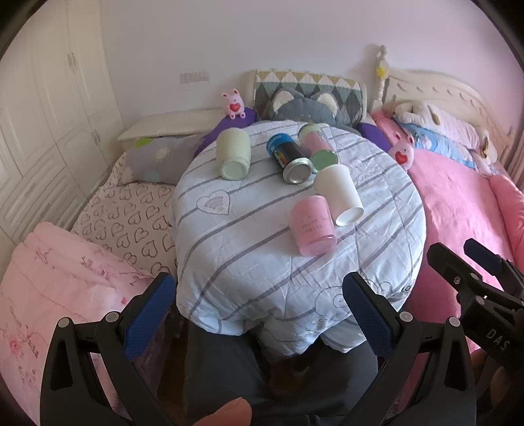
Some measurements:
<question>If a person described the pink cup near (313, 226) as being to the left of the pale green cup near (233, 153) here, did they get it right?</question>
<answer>no</answer>
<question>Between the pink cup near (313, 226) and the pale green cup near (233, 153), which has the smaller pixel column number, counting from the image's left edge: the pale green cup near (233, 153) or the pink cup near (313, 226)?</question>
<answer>the pale green cup</answer>
